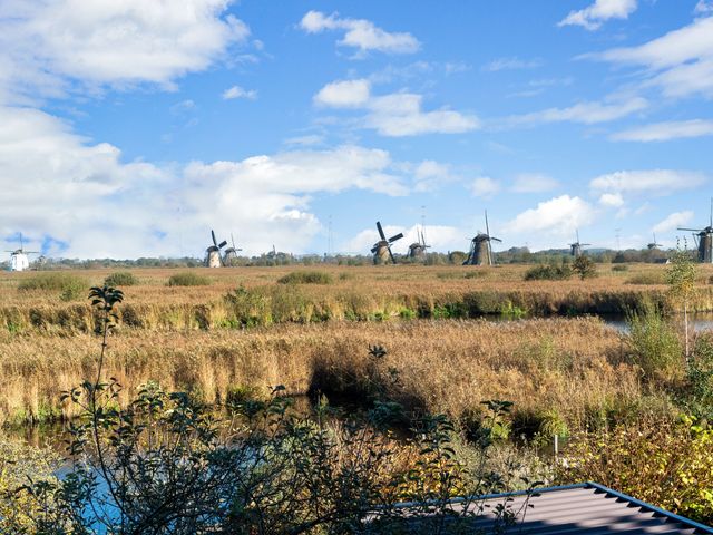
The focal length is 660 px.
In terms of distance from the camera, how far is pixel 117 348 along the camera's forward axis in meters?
17.8

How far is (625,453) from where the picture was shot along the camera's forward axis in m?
7.32

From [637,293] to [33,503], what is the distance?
36.5 meters

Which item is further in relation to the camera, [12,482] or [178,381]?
[178,381]

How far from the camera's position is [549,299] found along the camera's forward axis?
1499 inches

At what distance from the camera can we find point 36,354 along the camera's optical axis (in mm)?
16891

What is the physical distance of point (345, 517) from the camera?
374cm

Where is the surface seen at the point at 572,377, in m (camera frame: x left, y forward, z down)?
(-4.70, 14.45, 2.39)

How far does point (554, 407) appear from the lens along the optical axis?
12.3 metres

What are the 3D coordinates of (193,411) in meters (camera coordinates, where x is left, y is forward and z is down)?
(1.01, 4.11, 0.89)

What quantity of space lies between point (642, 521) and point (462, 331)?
51.4 feet

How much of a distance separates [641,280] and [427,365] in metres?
38.0

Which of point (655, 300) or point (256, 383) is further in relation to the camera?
point (655, 300)

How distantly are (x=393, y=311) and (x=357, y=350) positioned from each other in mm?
19379

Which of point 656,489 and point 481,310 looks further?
point 481,310

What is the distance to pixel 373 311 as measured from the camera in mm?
36094

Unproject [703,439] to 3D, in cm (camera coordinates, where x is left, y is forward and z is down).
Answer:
(-388, 741, 193)

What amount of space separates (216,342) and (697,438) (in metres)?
13.4

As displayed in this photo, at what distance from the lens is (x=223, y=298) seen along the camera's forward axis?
114 feet

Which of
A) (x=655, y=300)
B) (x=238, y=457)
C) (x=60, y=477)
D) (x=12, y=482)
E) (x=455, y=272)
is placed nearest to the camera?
(x=238, y=457)

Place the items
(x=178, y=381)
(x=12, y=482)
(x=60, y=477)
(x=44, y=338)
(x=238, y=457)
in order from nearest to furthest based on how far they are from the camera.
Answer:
1. (x=238, y=457)
2. (x=12, y=482)
3. (x=60, y=477)
4. (x=178, y=381)
5. (x=44, y=338)

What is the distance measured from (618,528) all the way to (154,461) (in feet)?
11.1

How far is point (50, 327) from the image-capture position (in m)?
26.4
